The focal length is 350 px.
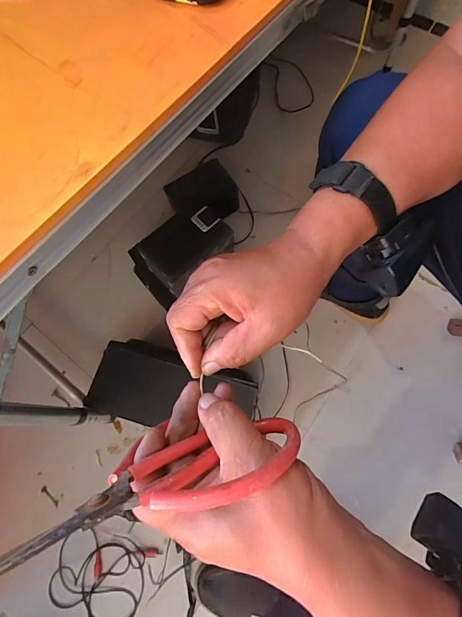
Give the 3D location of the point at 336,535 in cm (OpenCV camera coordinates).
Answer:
(5.8, 12.0, 20.3)

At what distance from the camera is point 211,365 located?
0.259 meters

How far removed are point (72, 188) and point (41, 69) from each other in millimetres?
136

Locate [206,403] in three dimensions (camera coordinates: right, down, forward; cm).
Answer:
(-1.6, 6.4, 25.0)

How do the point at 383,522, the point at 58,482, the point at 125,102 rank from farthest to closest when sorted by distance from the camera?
the point at 58,482 > the point at 383,522 > the point at 125,102

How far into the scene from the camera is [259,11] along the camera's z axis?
293mm

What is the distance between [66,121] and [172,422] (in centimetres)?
24.9

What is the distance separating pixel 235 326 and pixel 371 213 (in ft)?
0.429

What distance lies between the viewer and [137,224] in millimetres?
787

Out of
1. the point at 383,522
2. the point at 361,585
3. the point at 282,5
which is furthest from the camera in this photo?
the point at 383,522

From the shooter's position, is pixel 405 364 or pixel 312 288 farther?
pixel 405 364

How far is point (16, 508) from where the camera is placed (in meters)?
0.689

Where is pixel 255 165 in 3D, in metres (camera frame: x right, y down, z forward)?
(0.068, -0.390, 0.904)

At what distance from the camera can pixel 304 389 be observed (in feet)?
2.349

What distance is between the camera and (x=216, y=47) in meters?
0.281

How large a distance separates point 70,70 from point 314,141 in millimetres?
752

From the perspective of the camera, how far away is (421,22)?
0.834 metres

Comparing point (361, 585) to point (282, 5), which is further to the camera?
point (282, 5)

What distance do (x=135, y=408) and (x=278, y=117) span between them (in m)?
0.746

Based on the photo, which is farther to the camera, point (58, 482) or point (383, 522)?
point (58, 482)

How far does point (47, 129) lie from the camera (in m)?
0.269

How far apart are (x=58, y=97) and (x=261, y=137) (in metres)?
0.682

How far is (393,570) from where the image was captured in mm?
202
